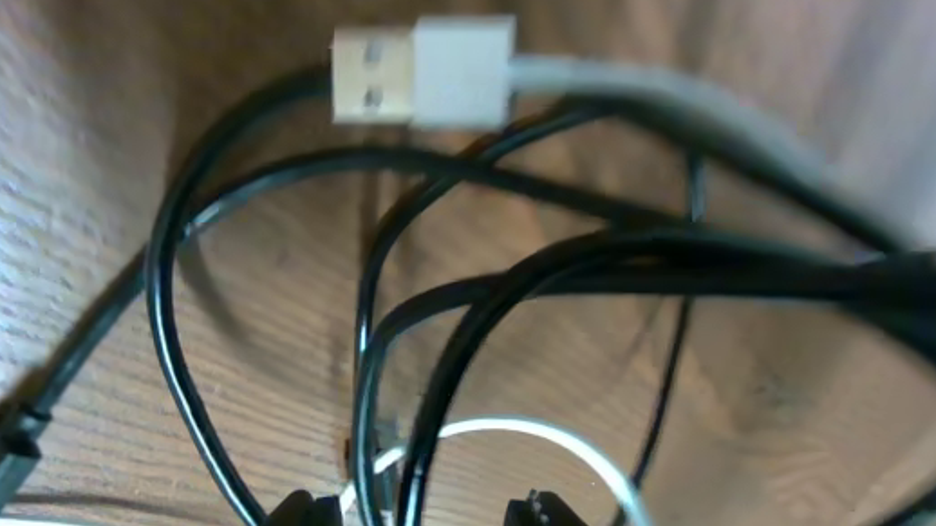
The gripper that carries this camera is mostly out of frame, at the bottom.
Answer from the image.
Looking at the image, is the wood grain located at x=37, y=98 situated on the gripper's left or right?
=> Left
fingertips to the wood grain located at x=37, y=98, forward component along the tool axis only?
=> 30 millimeters
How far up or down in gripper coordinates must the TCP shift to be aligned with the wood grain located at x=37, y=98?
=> 62 millimeters up
